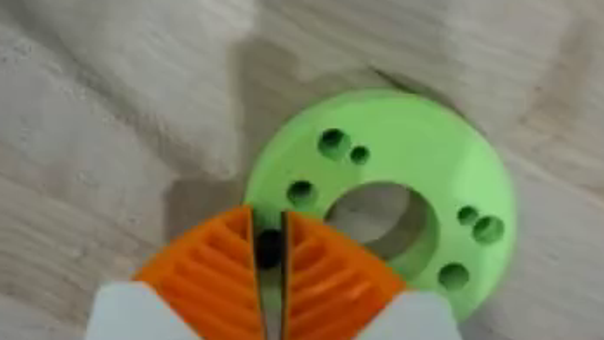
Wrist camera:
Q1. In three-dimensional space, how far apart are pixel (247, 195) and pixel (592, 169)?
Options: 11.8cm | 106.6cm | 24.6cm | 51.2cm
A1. 11.8cm

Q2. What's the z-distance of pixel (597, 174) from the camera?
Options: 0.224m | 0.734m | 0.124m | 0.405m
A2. 0.224m

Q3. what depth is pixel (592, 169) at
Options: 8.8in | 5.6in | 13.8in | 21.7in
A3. 8.8in

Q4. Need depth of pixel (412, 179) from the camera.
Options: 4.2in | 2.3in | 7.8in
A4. 7.8in

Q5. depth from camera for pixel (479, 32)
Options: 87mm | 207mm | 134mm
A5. 207mm

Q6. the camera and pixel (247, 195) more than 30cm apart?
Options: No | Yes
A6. No

